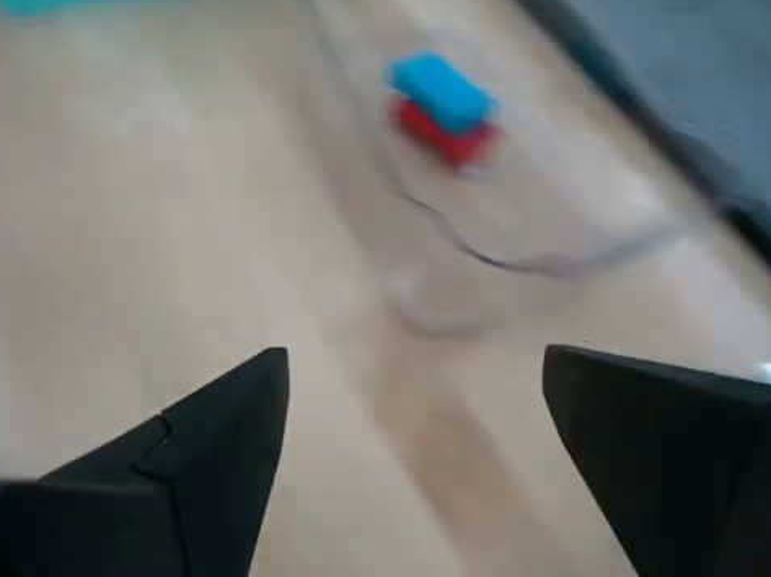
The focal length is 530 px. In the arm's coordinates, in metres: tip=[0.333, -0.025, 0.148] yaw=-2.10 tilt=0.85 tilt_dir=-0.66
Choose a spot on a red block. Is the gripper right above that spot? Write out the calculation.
Red block: at (460, 147)
Where the gripper would land: (344, 474)
Offset right in the image ≈ 0.066 m
Offset up in the image ≈ 0.193 m
Image right, in the arm's axes = (cos(yaw), sin(yaw)) = (cos(-2.10), sin(-2.10)) = (-0.505, -0.863)
Image up, in the arm's axes = (-sin(yaw), cos(yaw)) = (0.863, -0.505)
Move = offset right × image right + offset up × image up = 0.066 × (-0.505, -0.863) + 0.193 × (0.863, -0.505) = (0.133, -0.154) m
New position = tip + move = (0.333, -0.025) + (0.133, -0.154) = (0.466, -0.179) m
Distance to move = √(0.133² + (-0.154)²) = 0.203 m
Lined up (within 0.02 m)? 0.203 ≥ 0.02, so no
